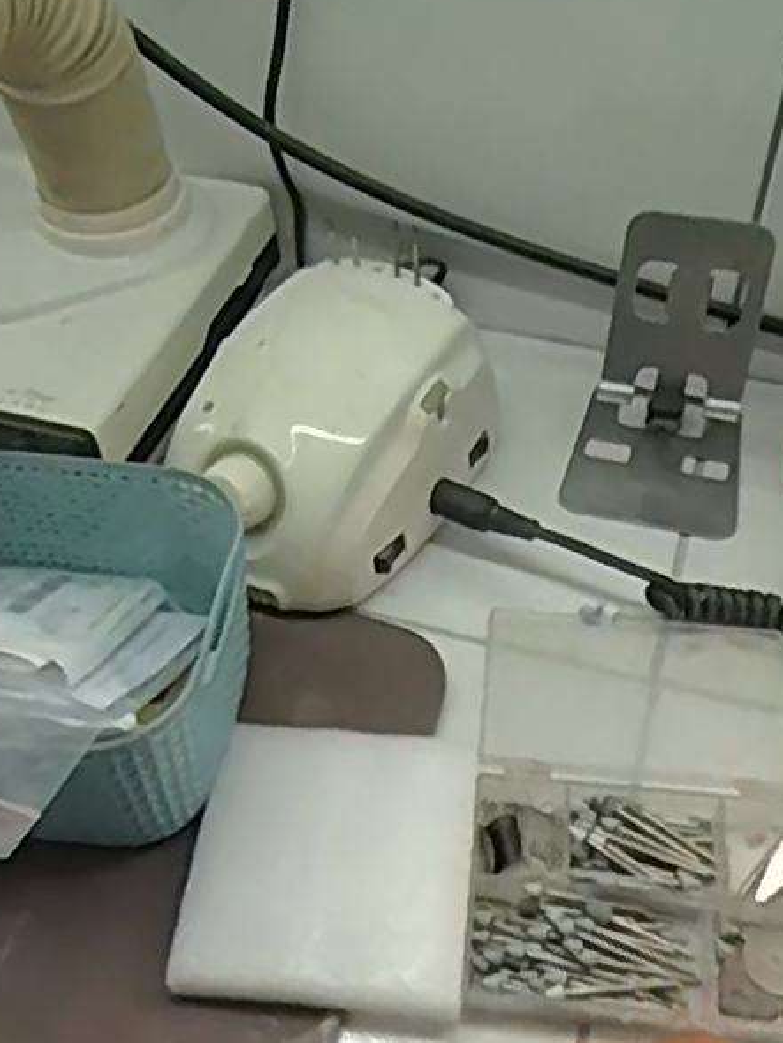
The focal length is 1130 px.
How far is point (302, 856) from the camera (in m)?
0.37
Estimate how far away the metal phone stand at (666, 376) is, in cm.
48.0
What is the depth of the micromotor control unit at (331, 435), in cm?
47.9
